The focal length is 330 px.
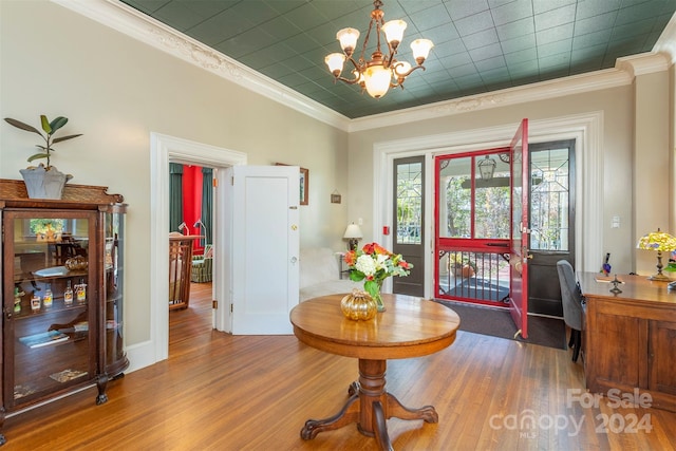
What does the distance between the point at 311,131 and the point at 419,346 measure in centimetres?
388

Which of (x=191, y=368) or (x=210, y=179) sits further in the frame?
(x=210, y=179)

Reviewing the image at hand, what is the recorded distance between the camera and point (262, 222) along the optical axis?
3.77 m

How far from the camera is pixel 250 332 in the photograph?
3.74 metres

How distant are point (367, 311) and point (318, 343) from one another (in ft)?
1.14

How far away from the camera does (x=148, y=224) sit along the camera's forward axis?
9.82ft

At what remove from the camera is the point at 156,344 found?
304 centimetres

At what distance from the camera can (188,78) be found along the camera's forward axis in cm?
326

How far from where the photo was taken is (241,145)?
3812 millimetres

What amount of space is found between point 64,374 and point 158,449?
0.98 m

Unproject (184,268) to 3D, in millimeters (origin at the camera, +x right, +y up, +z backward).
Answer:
(-2279, -642, -4906)

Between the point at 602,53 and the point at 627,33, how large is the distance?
1.21 ft

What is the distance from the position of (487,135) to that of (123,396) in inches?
193

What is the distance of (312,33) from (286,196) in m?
1.67

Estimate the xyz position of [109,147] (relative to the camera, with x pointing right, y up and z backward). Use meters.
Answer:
(-1.87, 0.64, -2.71)

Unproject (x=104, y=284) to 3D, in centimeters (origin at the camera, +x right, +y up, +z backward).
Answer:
(-171, -43, -242)

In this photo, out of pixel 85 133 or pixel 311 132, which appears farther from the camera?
pixel 311 132

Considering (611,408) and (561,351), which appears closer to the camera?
(611,408)

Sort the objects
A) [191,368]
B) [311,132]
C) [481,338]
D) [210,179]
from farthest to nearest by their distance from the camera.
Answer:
[210,179] > [311,132] > [481,338] > [191,368]

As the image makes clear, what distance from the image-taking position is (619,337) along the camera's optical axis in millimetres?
2414

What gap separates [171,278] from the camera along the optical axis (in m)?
4.84

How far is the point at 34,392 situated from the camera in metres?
2.09

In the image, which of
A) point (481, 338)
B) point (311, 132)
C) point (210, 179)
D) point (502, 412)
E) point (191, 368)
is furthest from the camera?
point (210, 179)
